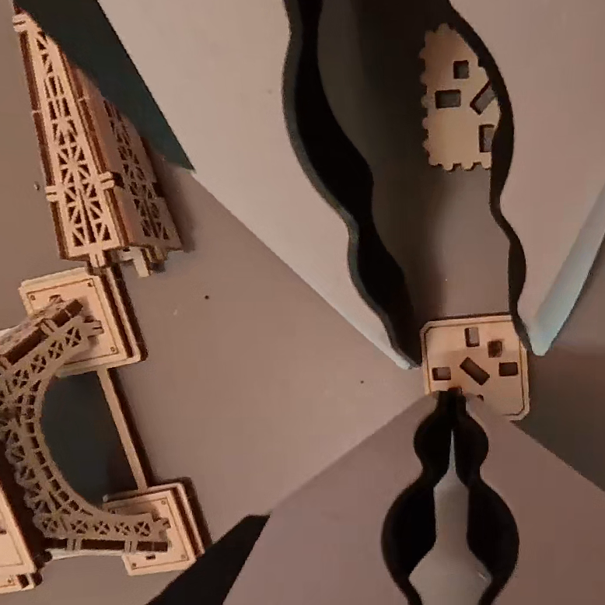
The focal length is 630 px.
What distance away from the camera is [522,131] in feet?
0.316

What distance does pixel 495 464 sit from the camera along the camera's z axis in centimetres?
10.1

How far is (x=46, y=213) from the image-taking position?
0.617ft

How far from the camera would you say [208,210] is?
0.173m

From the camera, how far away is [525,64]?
3.56 inches

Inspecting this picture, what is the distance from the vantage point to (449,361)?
0.494 feet

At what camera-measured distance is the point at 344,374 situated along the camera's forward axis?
163 millimetres

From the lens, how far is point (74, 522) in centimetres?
16.4
